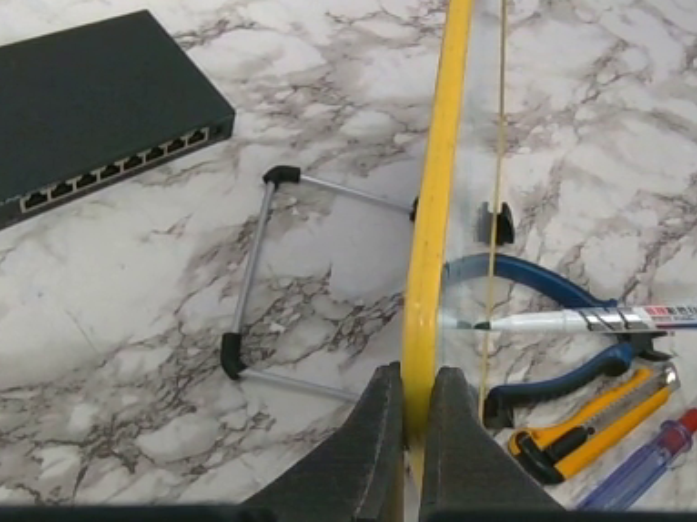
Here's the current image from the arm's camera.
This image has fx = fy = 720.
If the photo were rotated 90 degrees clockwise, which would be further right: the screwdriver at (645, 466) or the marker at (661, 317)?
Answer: the marker
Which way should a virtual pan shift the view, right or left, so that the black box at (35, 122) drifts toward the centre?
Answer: left
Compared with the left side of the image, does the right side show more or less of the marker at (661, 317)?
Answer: more
